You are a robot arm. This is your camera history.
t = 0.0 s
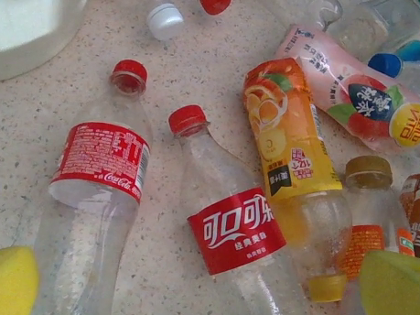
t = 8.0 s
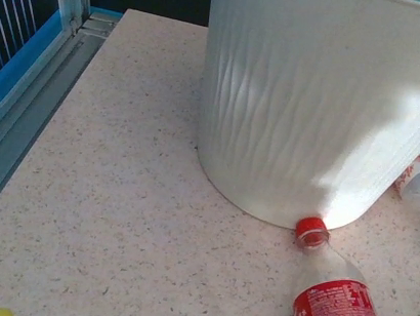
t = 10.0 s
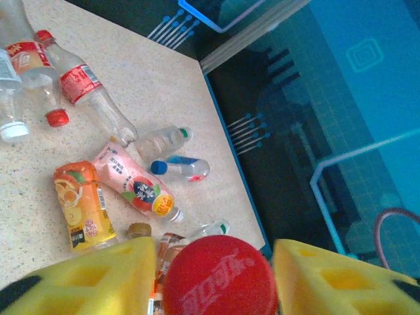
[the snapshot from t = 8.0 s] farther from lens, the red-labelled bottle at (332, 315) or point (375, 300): Point (375, 300).
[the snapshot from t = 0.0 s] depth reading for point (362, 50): 42.7 cm.
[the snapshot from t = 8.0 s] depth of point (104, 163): 42.7 cm.
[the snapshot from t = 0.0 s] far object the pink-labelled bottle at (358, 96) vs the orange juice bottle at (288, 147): The pink-labelled bottle.
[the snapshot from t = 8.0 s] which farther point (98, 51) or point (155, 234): Point (98, 51).
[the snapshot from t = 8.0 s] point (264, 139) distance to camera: 32.9 cm.
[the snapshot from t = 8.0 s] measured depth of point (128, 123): 47.4 cm.
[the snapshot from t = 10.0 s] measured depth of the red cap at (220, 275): 7.5 cm.
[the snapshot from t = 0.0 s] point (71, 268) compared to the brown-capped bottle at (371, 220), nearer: Point (71, 268).
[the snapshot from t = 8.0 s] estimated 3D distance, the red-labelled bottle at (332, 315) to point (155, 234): 17.3 cm.
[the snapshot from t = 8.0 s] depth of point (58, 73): 53.7 cm.
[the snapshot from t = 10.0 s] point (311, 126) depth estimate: 78.9 cm.
